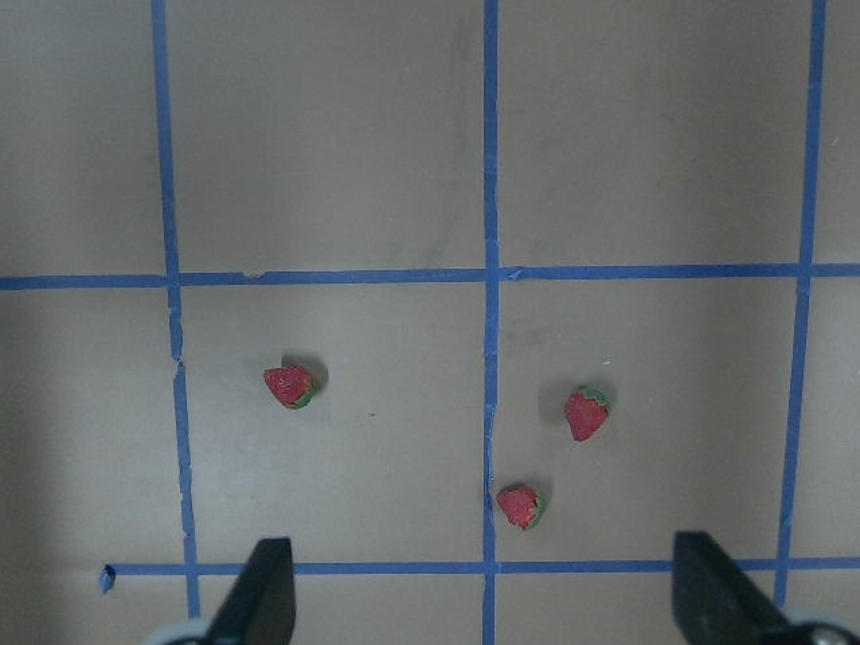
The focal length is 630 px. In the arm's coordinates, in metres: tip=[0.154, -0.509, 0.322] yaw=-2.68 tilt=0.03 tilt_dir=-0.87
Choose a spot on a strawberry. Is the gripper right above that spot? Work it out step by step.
Strawberry: pixel (586, 409)
Going straight down, the gripper lands at: (455, 367)
Gap right in the picture ≈ 0.096 m
Gap up in the picture ≈ -0.030 m
Picture right, in the arm's axes = (cos(yaw), sin(yaw)) = (cos(-2.68), sin(-2.68)) = (-0.895, -0.445)
Picture up, in the arm's axes = (-sin(yaw), cos(yaw)) = (0.445, -0.895)
Move = gap right × picture right + gap up × picture up = 0.096 × (-0.895, -0.445) + (-0.030) × (0.445, -0.895) = (-0.099, -0.016) m
Target = tip + move = (0.154, -0.509) + (-0.099, -0.016) = (0.055, -0.525) m
Distance to move = √((-0.099)² + (-0.016)²) = 0.100 m
Lined up (within 0.02 m)? 0.100 ≥ 0.02, so no
